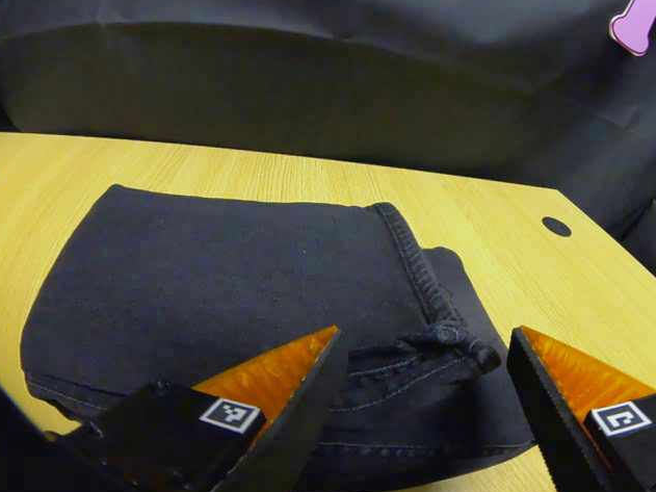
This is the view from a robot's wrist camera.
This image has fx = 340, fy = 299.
Operator: From the camera, how far is the wooden table at pixel (606, 292), in centimetres? Tell me briefly.
Robot: It's roughly 30.2 cm from the lens.
Operator: Need depth of the dark jeans at pixel (233, 292) from the camera. Answer in centimetres. Tell me briefly.
Robot: It's roughly 21.7 cm from the lens.
Operator: For this image, determine the depth of pixel (403, 176). Answer in centimetres. Tell me briefly.
Robot: About 42.9 cm from the camera.
Operator: If I drew a straight line from pixel (653, 100) to the dark jeans at pixel (233, 292), how long would it be, in centimetres? Tell me briefly.
Robot: The distance is about 73.9 cm.
Operator: Estimate how far from the lens pixel (252, 36) is. Answer in centimetres. Tell me briefly.
Robot: 29.0 cm.
